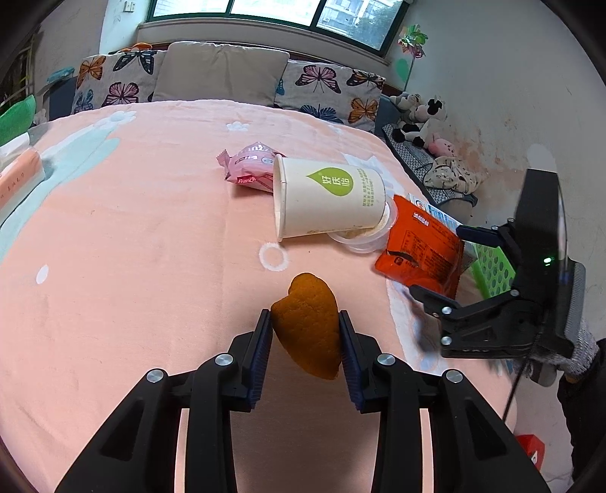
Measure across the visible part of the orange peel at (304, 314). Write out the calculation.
Physical size ≈ 5.4 cm
Edges: (300, 273), (310, 375)
Size in the image = √((310 − 300)² + (375 − 273)²) = 102 px
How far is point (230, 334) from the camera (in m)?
0.144
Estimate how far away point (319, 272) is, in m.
0.198
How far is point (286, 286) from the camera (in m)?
0.181
